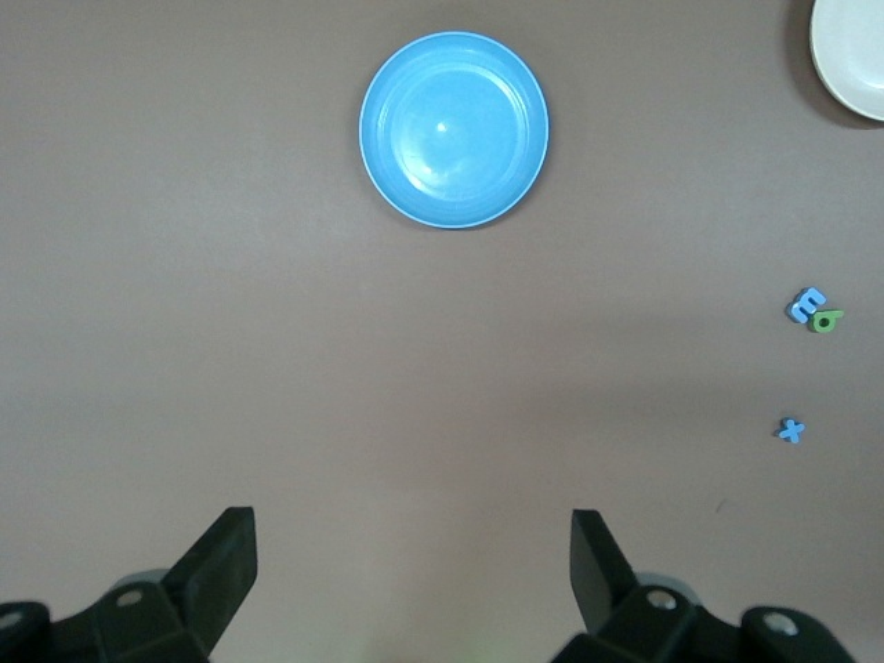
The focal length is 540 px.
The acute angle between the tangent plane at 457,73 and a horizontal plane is 11°.
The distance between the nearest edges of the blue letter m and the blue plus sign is 113mm.
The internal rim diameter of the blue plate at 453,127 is 186mm.
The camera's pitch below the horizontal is 82°.
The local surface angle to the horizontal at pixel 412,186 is 11°.
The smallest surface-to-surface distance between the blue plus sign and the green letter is 102mm.
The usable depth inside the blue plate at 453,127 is 15mm.
